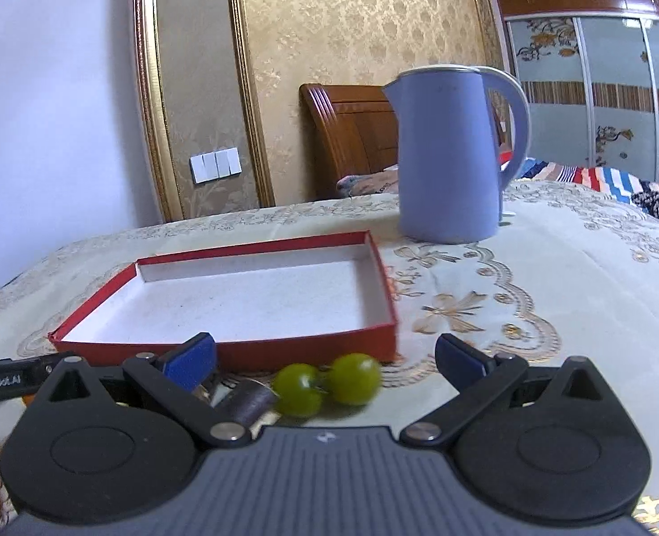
Operator: What's the distance between pixel (328, 115) and pixel (262, 79) (cm)?
Robot: A straight line from pixel (328, 115) to pixel (262, 79) would be 30 cm long.
Operator: What's the distance between pixel (394, 393) and pixel (485, 32) (cm)?
Robot: A straight line from pixel (394, 393) to pixel (485, 32) would be 305 cm long.
Operator: What's the distance between pixel (545, 117) and pixel (215, 289) (cm)?
Robot: A straight line from pixel (545, 117) to pixel (215, 289) would be 363 cm long.
